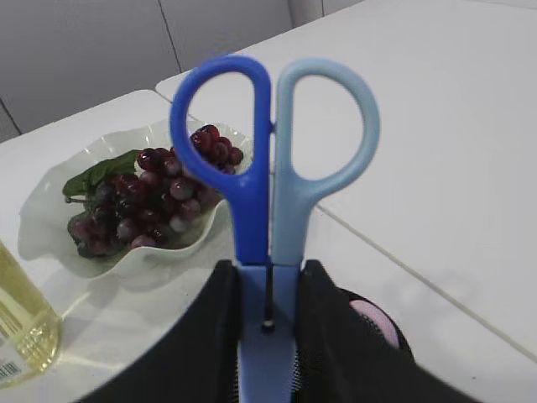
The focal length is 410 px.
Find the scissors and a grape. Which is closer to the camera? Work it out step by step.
Scissors: pixel (269, 268), depth ≈ 10.8 cm
Grape: pixel (181, 188), depth ≈ 32.7 cm
Depths: 10.8 < 32.7
Answer: scissors
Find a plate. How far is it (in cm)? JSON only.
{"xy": [45, 214], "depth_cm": 38.6}
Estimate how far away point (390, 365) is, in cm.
6.9
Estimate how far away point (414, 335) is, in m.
0.28
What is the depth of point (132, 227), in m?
0.33
